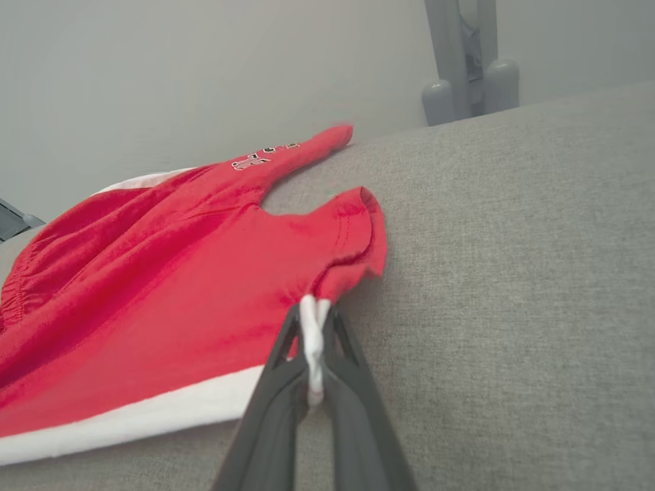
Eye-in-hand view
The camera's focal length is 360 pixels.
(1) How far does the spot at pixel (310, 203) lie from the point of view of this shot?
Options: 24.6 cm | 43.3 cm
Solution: 24.6 cm
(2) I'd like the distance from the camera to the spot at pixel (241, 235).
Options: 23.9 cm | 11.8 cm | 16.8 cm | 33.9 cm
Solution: 23.9 cm
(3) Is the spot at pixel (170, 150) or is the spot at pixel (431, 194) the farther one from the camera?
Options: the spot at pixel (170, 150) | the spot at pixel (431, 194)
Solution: the spot at pixel (170, 150)
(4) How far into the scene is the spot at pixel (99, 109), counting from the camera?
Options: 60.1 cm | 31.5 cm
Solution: 60.1 cm
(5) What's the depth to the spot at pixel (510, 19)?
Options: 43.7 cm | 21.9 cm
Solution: 43.7 cm
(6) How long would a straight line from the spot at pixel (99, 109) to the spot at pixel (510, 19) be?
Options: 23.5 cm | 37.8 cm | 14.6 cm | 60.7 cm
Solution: 60.7 cm
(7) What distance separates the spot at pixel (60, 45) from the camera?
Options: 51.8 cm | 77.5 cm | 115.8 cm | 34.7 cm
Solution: 51.8 cm
